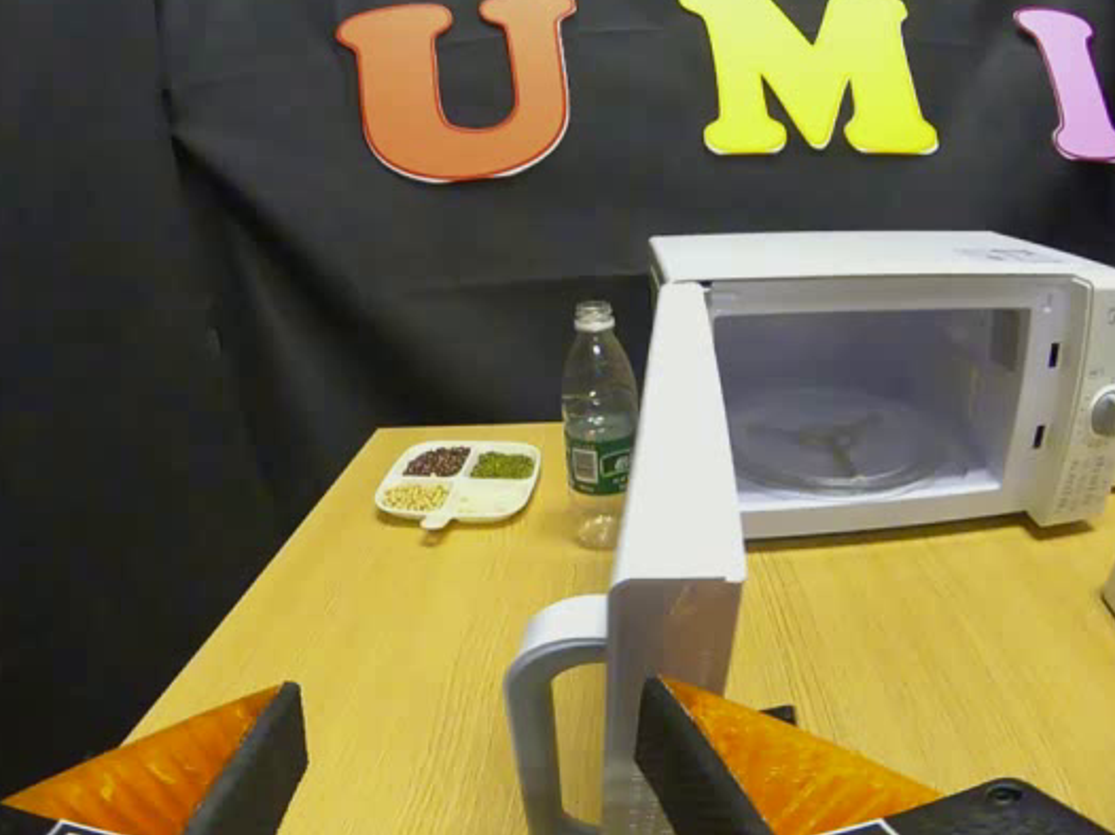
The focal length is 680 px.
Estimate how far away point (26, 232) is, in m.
0.667
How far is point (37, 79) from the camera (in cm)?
63.1
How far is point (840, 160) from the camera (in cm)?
80.7
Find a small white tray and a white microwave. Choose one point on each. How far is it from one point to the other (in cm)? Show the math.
Small white tray: at (480, 496), depth ~ 66.2 cm
White microwave: at (931, 369), depth ~ 61.1 cm
Offset in the image plane ~ 50.1 cm
Depth offset = 66.2 - 61.1 = 5.1 cm
Distance = sqrt(offset in the image plane**2 + depth offset**2) = sqrt(50.1**2 + 5.1**2) = 50.4 cm
